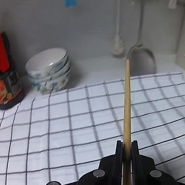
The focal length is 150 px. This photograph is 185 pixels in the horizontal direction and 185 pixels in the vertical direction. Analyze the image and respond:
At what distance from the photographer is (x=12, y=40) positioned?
38.6 cm

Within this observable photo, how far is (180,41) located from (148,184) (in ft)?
1.83

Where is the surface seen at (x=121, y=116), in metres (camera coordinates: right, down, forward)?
(0.061, 0.050, 0.303)

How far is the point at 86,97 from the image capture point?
0.35 meters

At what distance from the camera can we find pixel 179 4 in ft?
1.15

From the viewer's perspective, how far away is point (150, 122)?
27.9 cm

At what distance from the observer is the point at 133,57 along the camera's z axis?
392mm

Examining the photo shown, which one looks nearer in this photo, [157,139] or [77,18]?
[157,139]

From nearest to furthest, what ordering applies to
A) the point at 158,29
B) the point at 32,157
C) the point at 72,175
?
the point at 72,175 → the point at 32,157 → the point at 158,29

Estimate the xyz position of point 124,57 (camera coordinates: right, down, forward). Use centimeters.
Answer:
(10.3, -11.7, 47.4)

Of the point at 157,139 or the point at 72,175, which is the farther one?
the point at 157,139

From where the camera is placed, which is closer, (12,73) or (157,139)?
(157,139)

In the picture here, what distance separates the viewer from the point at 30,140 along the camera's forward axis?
0.27 meters

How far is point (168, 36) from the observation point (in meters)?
0.46

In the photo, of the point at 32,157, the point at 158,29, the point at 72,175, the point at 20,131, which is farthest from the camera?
the point at 158,29

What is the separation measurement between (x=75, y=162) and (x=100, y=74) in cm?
30.6

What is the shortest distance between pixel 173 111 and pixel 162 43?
0.976 feet

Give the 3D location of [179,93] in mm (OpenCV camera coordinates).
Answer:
(232, -2, 345)

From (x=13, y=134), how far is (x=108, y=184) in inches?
11.39

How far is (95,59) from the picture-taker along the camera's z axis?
469mm

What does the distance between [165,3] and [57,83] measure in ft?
1.37

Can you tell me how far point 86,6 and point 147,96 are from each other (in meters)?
0.30

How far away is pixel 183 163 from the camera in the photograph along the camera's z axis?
190mm
